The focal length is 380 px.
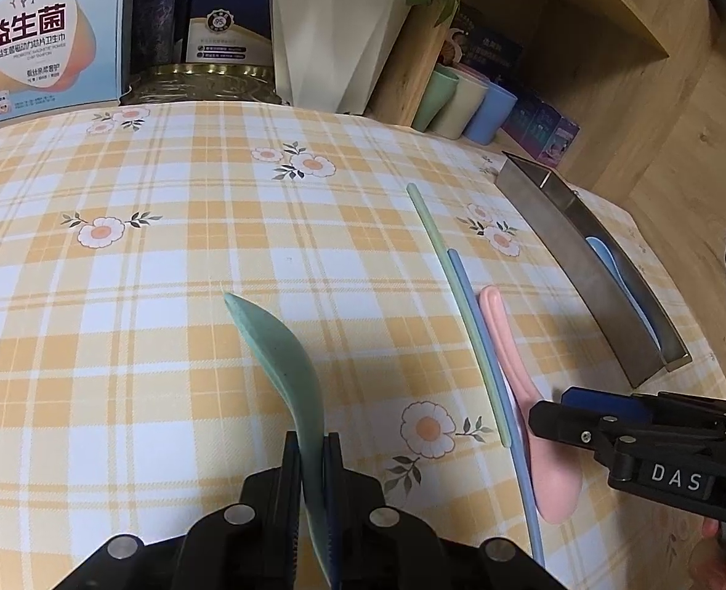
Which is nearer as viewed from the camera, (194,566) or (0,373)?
(194,566)

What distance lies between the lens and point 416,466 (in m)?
0.16

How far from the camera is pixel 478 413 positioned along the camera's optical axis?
0.619 feet

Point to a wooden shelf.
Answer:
[547,8]

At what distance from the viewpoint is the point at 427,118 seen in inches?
19.16

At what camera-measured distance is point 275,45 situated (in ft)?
1.26

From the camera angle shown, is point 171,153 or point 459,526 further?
point 171,153

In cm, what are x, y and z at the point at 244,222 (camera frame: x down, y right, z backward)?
(-4.7, -7.3, -22.8)

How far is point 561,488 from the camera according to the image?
169mm

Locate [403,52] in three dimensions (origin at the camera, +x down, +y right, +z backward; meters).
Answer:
(-0.306, 0.061, -0.405)

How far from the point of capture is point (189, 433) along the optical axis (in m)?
0.13

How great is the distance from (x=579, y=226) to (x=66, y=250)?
0.48 m

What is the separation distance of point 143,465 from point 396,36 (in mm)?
488

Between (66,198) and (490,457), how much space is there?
1.014 ft

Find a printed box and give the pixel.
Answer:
[36, 40]

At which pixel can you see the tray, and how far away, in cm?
[583, 268], 30.9 cm

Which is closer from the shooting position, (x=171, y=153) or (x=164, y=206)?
(x=164, y=206)

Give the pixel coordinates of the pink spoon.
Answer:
(529, 404)

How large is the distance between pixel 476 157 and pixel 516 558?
0.47 m

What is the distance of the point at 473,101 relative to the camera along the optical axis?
0.49 metres

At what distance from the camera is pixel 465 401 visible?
0.627 feet

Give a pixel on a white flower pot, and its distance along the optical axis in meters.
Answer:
(343,40), 0.353 meters

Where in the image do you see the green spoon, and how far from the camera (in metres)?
(287,367), 0.119 metres
